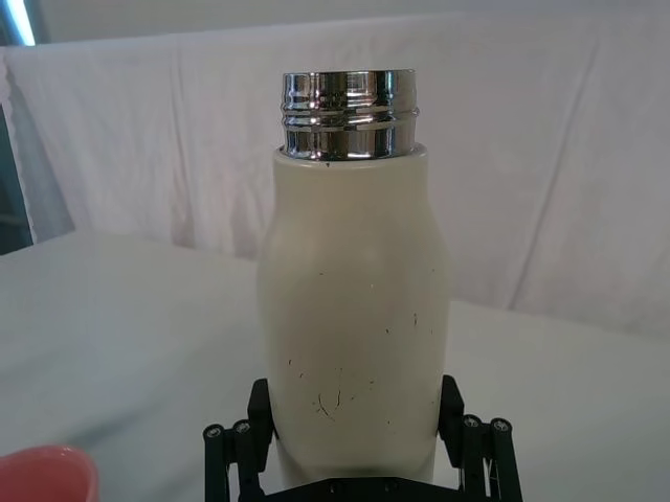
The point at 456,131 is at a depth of 18.4 inches.
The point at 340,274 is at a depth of 4.4 inches.
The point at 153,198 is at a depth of 28.5 inches.
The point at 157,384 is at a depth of 14.2 inches.
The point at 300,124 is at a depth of 4.3 inches.
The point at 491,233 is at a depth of 19.3 inches.
